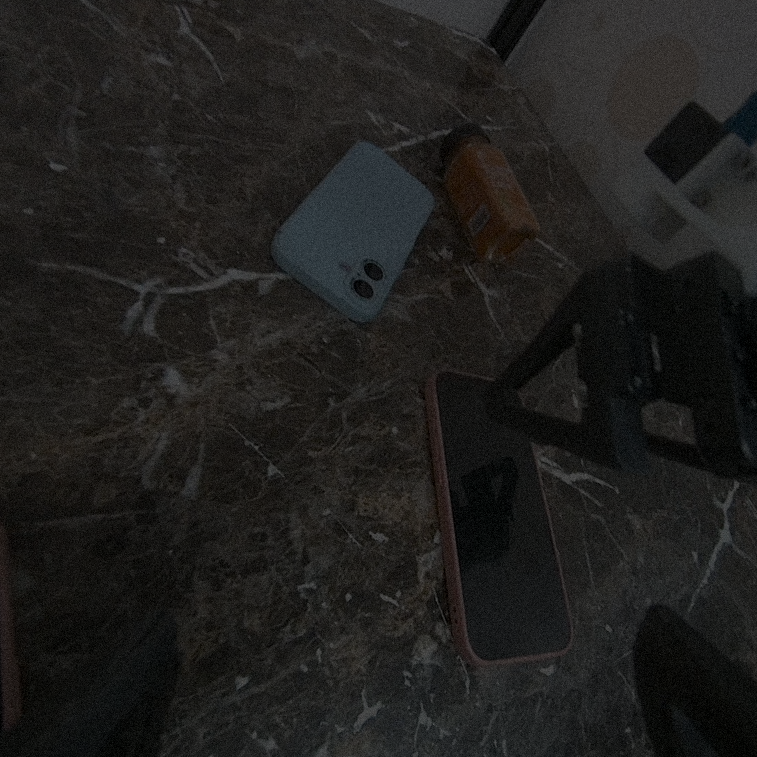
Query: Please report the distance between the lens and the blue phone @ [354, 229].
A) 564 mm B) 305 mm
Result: B
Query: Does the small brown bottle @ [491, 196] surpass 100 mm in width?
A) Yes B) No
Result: B
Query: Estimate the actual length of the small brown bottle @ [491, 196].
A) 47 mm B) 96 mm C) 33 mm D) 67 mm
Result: B
